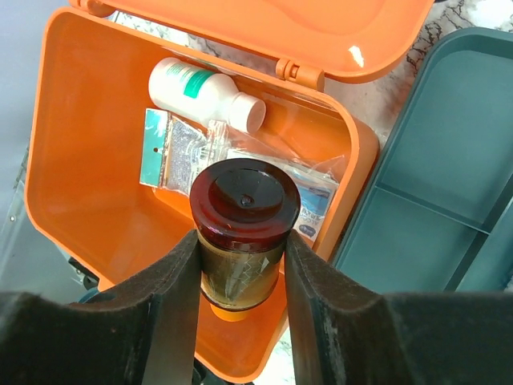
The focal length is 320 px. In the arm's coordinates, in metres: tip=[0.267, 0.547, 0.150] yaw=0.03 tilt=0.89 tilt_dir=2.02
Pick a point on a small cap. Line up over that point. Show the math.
Small cap: pixel (246, 115)
Where the gripper would land: (312, 208)
Offset right in the image ≈ -0.047 m
Offset up in the image ≈ 0.071 m
Image right, in the arm's axes = (cos(yaw), sin(yaw)) = (cos(0.03), sin(0.03)) = (1.000, 0.030)
Image up, in the arm's axes = (-sin(yaw), cos(yaw)) = (-0.030, 1.000)
Move = offset right * image right + offset up * image up = -0.047 * (1.000, 0.030) + 0.071 * (-0.030, 1.000) = (-0.049, 0.070) m
New position = tip + move = (0.267, 0.547) + (-0.049, 0.070) = (0.218, 0.617) m
Length of the move = sqrt((-0.049)^2 + 0.070^2) = 0.085 m
Lined up before moving (within 0.02 m)? 0.085 >= 0.02, so no
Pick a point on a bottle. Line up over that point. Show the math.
Bottle: pixel (198, 94)
Where the gripper would land: (312, 208)
Offset right in the image ≈ -0.084 m
Offset up in the image ≈ 0.090 m
Image right, in the arm's axes = (cos(yaw), sin(yaw)) = (cos(0.03), sin(0.03)) = (1.000, 0.030)
Image up, in the arm's axes = (-sin(yaw), cos(yaw)) = (-0.030, 1.000)
Move = offset right * image right + offset up * image up = -0.084 * (1.000, 0.030) + 0.090 * (-0.030, 1.000) = (-0.087, 0.087) m
New position = tip + move = (0.267, 0.547) + (-0.087, 0.087) = (0.180, 0.634) m
Length of the move = sqrt((-0.087)^2 + 0.087^2) = 0.123 m
Lined up before moving (within 0.02 m)? 0.123 >= 0.02, so no
